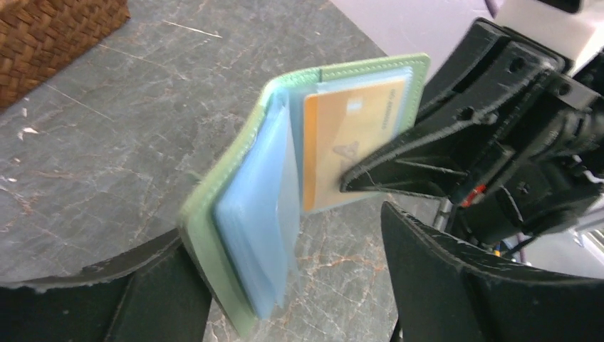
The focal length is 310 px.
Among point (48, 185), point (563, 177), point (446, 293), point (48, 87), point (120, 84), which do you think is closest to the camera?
point (446, 293)

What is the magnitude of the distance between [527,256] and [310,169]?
486 mm

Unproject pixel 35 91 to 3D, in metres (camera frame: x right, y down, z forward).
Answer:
(-0.215, -0.064, 0.242)

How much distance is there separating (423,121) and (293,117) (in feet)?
0.27

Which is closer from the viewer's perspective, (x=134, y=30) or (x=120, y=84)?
(x=120, y=84)

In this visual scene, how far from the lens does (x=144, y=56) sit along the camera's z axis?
31.5 centimetres

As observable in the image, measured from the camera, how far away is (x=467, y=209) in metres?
0.42

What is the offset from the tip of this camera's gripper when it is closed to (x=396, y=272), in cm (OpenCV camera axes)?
(3.7, 2.1, -2.9)

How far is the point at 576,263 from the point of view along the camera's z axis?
55.5 cm

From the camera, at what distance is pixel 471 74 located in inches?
6.88

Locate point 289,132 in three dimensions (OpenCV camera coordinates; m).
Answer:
(-0.008, -0.018, 0.139)

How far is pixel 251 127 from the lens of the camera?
0.377 feet

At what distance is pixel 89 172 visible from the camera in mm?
230

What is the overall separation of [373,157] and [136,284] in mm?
139

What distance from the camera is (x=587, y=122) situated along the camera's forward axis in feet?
0.67

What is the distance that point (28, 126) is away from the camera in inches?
8.90

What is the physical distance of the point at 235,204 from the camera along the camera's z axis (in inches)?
3.59

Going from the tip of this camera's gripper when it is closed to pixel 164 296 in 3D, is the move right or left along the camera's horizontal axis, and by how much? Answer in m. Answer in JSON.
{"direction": "left", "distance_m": 0.038}

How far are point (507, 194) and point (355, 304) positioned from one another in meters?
0.23

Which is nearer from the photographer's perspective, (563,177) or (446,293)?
(446,293)

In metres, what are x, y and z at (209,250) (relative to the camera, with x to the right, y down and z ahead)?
(-0.029, 0.024, 0.092)

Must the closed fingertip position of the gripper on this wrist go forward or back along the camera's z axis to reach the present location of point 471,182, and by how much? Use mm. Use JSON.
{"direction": "forward", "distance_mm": 44}

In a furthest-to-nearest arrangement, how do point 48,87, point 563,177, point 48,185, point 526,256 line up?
point 526,256 → point 563,177 → point 48,87 → point 48,185

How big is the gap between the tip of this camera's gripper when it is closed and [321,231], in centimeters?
16.8

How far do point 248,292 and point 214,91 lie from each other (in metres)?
0.28

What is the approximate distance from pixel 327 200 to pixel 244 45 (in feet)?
0.99

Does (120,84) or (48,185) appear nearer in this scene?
(48,185)
